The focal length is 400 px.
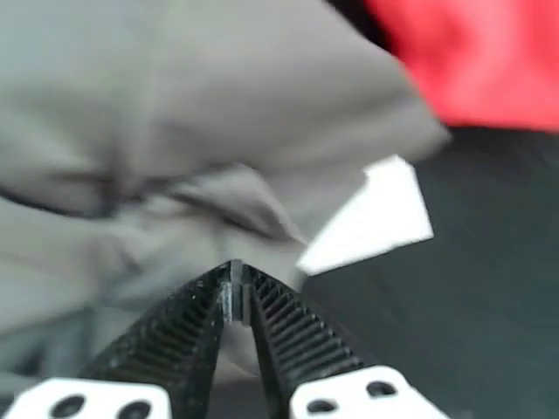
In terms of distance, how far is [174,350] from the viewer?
101 mm

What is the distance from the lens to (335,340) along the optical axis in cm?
10.5

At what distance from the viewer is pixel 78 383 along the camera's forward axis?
84 millimetres

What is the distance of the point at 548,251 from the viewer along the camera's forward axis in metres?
0.163

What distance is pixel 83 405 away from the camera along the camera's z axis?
80 millimetres

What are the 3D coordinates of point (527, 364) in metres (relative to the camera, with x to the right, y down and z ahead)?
(0.113, 0.070, 0.173)

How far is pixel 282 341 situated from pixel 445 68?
0.117 m

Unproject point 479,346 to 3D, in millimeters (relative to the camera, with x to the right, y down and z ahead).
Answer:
(90, 61, 172)

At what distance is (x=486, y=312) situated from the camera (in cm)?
16.7

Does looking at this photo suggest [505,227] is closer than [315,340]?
No

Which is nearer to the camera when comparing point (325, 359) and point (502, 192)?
point (325, 359)

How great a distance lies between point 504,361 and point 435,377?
1.18 inches

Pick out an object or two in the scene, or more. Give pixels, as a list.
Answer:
- white tag (371, 219)

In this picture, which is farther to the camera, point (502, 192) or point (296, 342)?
point (502, 192)

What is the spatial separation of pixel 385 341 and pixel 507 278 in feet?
0.188

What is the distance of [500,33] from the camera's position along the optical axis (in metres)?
0.141

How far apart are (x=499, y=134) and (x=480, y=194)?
0.024 metres

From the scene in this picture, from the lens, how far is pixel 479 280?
0.164 meters
